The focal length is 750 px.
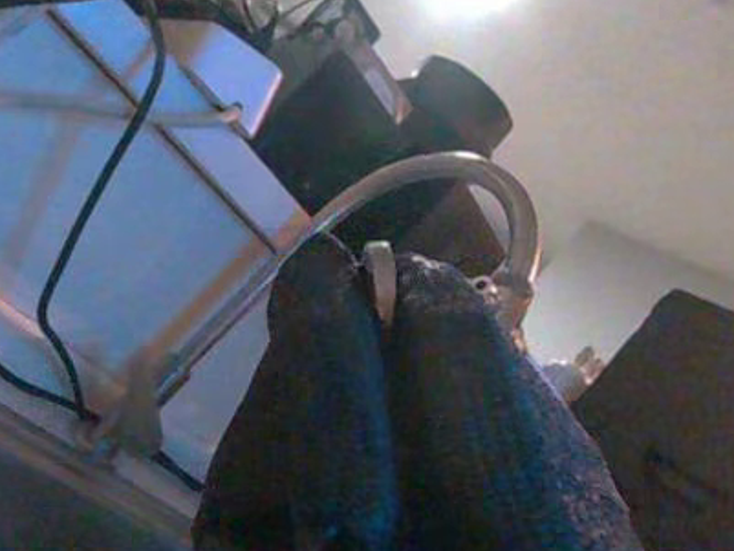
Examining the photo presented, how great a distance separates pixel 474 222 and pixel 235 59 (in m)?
0.355

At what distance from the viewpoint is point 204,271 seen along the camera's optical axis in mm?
569

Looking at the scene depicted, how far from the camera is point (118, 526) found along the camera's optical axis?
521 mm

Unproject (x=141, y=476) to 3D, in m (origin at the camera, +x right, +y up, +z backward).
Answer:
(-0.180, -0.160, -0.576)

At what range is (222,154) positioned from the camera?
1.710 ft

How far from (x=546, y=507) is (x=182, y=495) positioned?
60.9 centimetres

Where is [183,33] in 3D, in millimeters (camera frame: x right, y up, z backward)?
(-123, 160, -471)

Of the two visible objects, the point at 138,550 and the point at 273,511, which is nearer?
the point at 273,511

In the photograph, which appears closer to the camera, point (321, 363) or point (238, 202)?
point (321, 363)

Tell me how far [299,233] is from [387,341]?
48.1 cm

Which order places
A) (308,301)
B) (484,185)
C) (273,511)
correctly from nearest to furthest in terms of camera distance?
(273,511) < (308,301) < (484,185)

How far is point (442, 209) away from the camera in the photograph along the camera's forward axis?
72.9 centimetres

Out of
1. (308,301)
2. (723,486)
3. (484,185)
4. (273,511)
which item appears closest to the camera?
(273,511)

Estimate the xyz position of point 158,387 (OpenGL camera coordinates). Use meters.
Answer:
(-0.153, -0.082, -0.527)

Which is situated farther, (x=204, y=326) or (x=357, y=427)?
(x=204, y=326)

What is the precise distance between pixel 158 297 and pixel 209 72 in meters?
0.183

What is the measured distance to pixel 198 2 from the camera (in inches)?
19.20

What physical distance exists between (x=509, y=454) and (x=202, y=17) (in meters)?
0.471

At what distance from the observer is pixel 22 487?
466 mm

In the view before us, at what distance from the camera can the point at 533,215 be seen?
457 mm

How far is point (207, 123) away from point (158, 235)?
0.324ft

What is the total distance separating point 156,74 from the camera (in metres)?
0.419

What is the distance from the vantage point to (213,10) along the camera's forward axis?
0.494 metres
